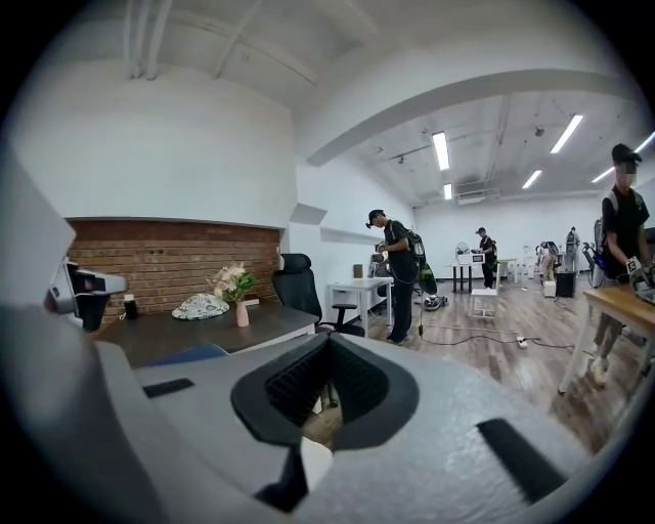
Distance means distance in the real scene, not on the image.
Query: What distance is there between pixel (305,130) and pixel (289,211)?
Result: ~0.99 metres.
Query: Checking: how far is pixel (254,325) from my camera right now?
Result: ~0.71 metres.
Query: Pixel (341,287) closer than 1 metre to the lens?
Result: Nope.
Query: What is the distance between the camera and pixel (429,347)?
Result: ~1.45 metres.
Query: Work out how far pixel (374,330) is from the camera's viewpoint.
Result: ~2.11 metres.
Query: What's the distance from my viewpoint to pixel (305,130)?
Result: ~1.43 metres.
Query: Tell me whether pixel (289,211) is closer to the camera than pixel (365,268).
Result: Yep.
